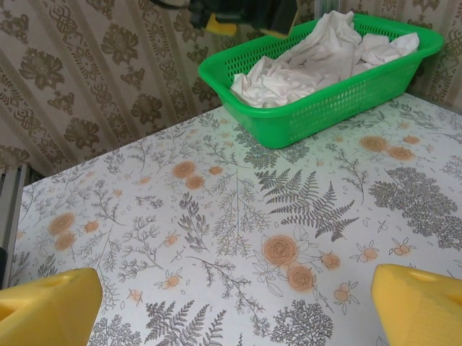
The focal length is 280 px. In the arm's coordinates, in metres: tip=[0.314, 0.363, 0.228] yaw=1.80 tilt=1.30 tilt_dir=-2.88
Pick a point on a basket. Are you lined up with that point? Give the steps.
Basket: pixel (325, 108)
Going straight down, the gripper lands: below the picture
Error right in the picture ≈ 0.124 m
Error up in the picture ≈ 0.336 m
Picture right, in the arm's axes = (cos(yaw), sin(yaw)) = (cos(1.80), sin(1.80)) = (-0.227, 0.974)
Picture up, in the arm's axes = (-sin(yaw), cos(yaw)) = (-0.974, -0.227)
Move = error right · picture right + error up · picture up = 0.124 · (-0.227, 0.974) + 0.336 · (-0.974, -0.227) = (-0.355, 0.045) m
Target = tip + move = (0.314, 0.363) + (-0.355, 0.045) = (-0.041, 0.408) m
Length of the move = √((-0.355)² + 0.045²) = 0.358 m
Lined up (within 0.02 m)? 0.358 ≥ 0.02, so no
